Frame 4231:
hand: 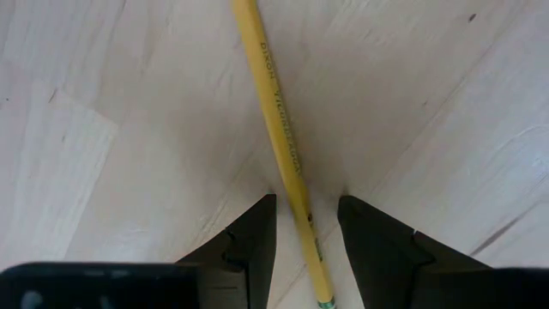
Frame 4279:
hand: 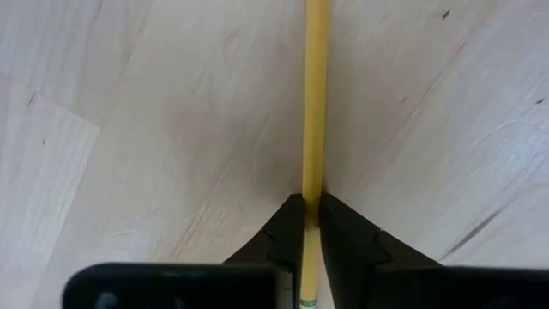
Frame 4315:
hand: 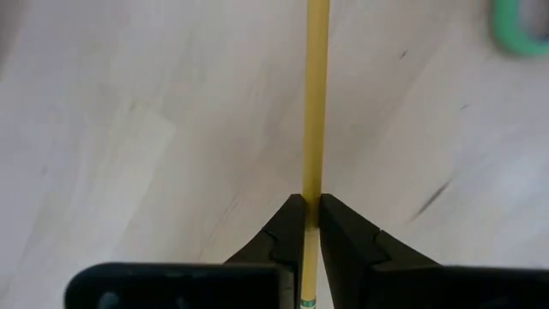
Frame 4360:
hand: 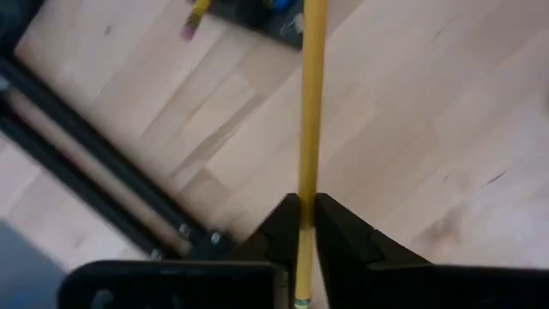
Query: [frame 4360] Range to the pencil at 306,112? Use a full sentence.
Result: Seen from the camera, the pencil at 306,112 lies at a depth of 0.090 m.
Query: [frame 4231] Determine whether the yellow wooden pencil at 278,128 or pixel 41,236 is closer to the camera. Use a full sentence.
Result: In the comparison between the yellow wooden pencil at 278,128 and pixel 41,236, the closer to the camera is the yellow wooden pencil at 278,128.
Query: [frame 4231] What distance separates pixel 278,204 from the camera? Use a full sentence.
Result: Along the camera's viewing axis, pixel 278,204 is 0.103 m out.
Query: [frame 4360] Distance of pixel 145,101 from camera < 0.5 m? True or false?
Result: True
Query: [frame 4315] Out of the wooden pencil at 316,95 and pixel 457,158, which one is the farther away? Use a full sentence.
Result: Of the wooden pencil at 316,95 and pixel 457,158, the more remote from the camera is pixel 457,158.
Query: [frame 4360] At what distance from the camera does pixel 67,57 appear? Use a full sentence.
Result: Pixel 67,57 lies at roughly 0.303 m from the camera.
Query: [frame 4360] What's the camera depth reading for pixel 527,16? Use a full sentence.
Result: The distance from the camera to pixel 527,16 comes out to 0.262 m.
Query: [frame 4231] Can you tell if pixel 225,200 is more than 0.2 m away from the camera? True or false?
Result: False
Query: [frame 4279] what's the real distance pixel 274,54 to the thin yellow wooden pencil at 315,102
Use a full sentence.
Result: In the real scene, pixel 274,54 and the thin yellow wooden pencil at 315,102 are separated by 0.019 m, point to point.
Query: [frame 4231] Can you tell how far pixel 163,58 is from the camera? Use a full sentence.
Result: From the look of it, pixel 163,58 is 0.088 m from the camera.
